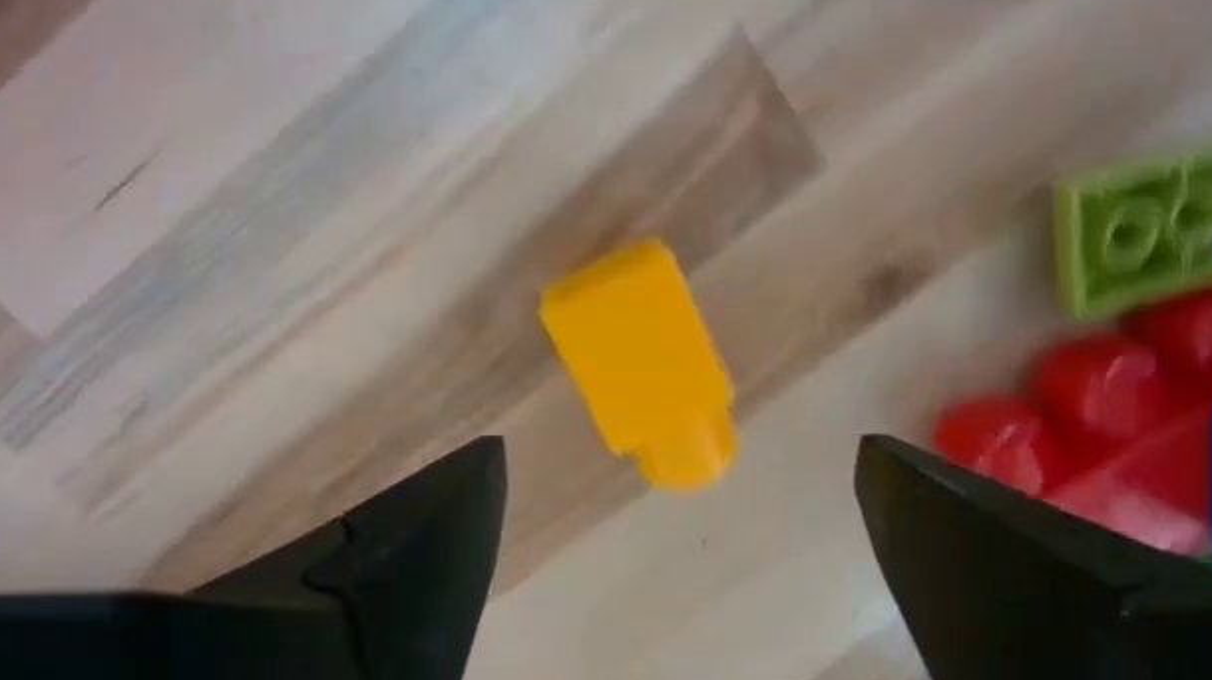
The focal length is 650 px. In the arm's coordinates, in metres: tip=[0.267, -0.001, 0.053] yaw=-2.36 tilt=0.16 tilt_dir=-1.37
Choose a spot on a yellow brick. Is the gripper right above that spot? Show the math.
Yellow brick: pixel (641, 384)
Spot straight below the gripper: (664, 405)
Offset right in the image ≈ -0.006 m
Offset up in the image ≈ 0.006 m
Image right, in the arm's axes = (cos(yaw), sin(yaw)) = (cos(-2.36), sin(-2.36)) = (-0.710, -0.704)
Image up, in the arm's axes = (-sin(yaw), cos(yaw)) = (0.704, -0.710)
Move = offset right * image right + offset up * image up = -0.006 * (-0.710, -0.704) + 0.006 * (0.704, -0.710) = (0.008, 0.000) m
Goal = tip + move = (0.267, -0.001) + (0.008, 0.000) = (0.275, -0.001) m
Length of the move = sqrt(0.008^2 + 0.000^2) = 0.008 m
Lined up (within 0.02 m)? 0.008 < 0.02, so yes
